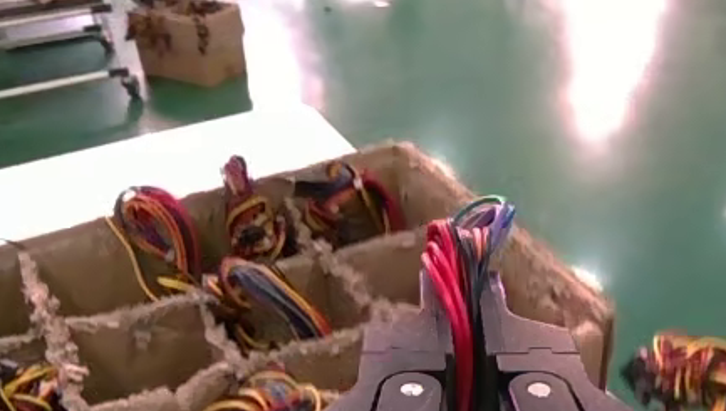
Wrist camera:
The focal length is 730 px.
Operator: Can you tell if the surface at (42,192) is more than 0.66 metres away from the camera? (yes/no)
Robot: Yes
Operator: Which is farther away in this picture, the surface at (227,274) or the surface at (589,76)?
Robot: The surface at (589,76)
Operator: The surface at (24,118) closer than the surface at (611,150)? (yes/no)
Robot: No
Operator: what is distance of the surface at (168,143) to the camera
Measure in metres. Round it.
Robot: 1.2 metres
